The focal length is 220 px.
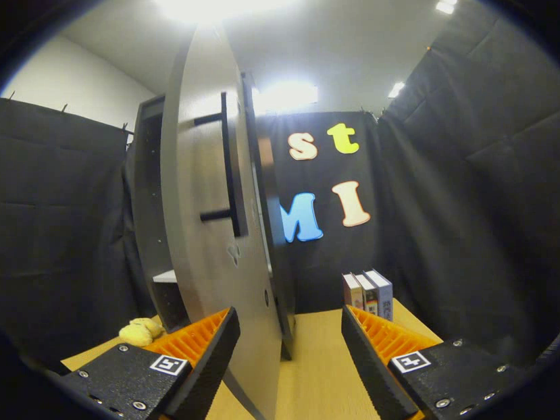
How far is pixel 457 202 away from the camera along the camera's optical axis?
2.315ft

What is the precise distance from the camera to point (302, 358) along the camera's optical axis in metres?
0.464

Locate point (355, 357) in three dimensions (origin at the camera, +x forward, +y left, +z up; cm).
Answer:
(9.6, -4.3, -9.9)

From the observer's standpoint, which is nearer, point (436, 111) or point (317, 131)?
point (436, 111)

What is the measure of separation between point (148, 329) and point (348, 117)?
5.403ft

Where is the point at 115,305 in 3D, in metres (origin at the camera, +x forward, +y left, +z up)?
(0.811, 0.872, -0.554)

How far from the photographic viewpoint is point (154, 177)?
612mm

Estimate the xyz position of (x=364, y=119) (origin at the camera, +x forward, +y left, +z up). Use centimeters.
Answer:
(126.0, -53.9, 68.2)

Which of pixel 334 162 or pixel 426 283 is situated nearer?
pixel 426 283

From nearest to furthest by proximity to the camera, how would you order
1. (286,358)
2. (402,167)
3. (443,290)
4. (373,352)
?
(373,352) < (286,358) < (443,290) < (402,167)

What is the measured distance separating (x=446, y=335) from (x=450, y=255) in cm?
42.7

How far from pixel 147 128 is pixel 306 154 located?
879mm

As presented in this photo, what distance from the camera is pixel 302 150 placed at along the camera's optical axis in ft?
4.096

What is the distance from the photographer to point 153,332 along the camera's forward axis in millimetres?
586

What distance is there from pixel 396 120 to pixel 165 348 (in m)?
1.348

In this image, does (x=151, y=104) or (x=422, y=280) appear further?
(x=422, y=280)

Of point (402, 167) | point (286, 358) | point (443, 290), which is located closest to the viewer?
point (286, 358)

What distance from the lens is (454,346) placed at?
2.16 inches

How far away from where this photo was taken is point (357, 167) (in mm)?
1169

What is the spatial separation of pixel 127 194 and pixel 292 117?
1.175m

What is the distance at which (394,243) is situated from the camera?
1.008 m

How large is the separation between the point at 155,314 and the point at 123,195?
0.810 m

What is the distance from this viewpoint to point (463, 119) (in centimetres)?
57.6
